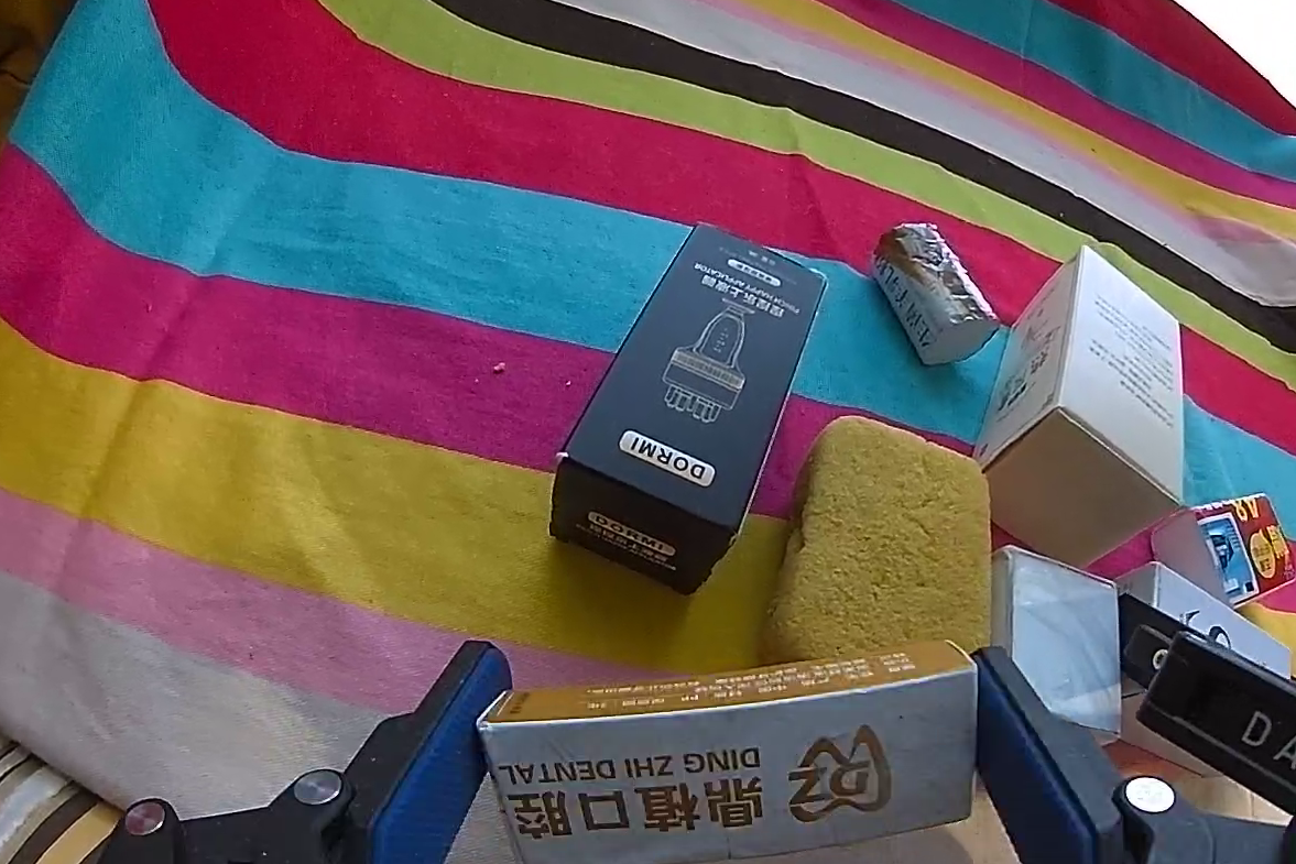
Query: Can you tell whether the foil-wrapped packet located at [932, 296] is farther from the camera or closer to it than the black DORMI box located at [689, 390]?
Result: Farther.
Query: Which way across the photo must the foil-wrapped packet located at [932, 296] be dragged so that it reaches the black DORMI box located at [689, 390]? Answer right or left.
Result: Left.
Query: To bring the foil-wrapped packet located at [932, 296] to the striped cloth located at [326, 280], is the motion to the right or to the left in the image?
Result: Left.
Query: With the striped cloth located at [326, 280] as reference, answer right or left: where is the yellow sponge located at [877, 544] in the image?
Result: Right.
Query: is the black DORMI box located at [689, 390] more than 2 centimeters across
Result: Yes.
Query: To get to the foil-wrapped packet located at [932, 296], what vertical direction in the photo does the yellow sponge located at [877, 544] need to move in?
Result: Up.
